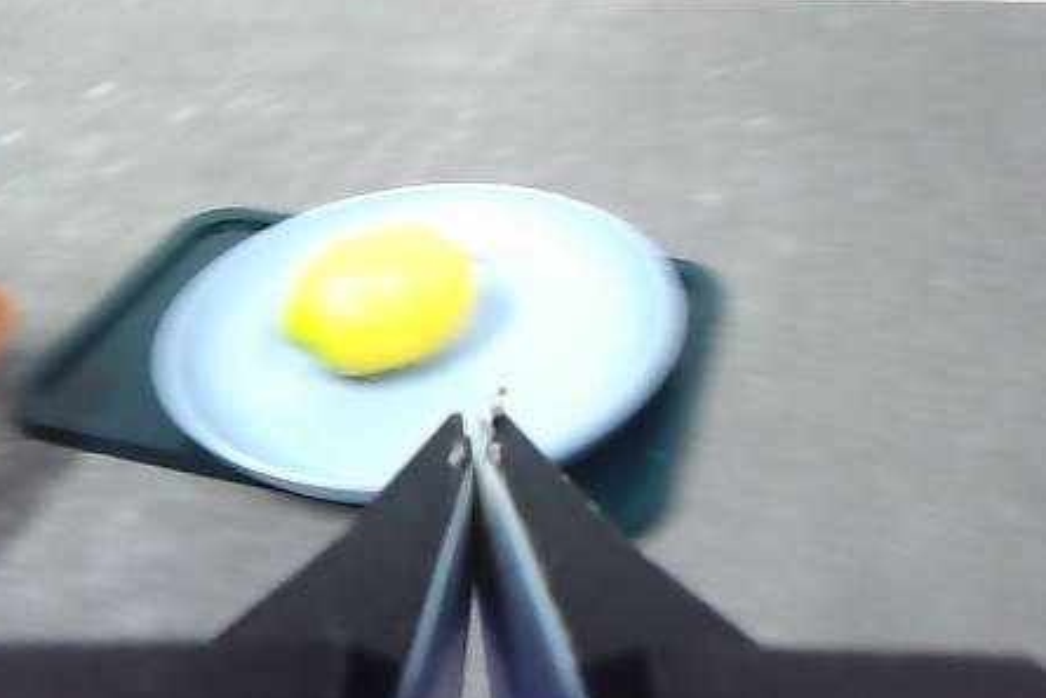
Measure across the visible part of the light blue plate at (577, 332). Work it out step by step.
Actual span ≈ 19.8 cm
Edges: (155, 387), (679, 286)
Span in the image = sqrt((679 - 155)^2 + (387 - 286)^2) = 534 px
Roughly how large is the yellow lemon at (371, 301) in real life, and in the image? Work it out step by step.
Actual span ≈ 7.3 cm
Edges: (284, 324), (475, 276)
Span in the image = sqrt((475 - 284)^2 + (324 - 276)^2) = 197 px
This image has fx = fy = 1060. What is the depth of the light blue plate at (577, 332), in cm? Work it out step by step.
Distance from the camera = focal length * actual span / span in the image = 1060 * 19.8 / 534 = 39.3 cm
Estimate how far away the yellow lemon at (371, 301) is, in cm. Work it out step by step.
Distance from the camera = focal length * actual span / span in the image = 1060 * 7.3 / 197 = 39.3 cm
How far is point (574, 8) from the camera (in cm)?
74.6
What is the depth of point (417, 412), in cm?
39.2
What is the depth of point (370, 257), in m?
0.387
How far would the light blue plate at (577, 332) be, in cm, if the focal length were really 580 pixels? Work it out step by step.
Distance from the camera = focal length * actual span / span in the image = 580 * 19.8 / 534 = 21.5 cm
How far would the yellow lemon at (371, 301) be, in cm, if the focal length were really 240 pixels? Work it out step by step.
Distance from the camera = focal length * actual span / span in the image = 240 * 7.3 / 197 = 8.9 cm
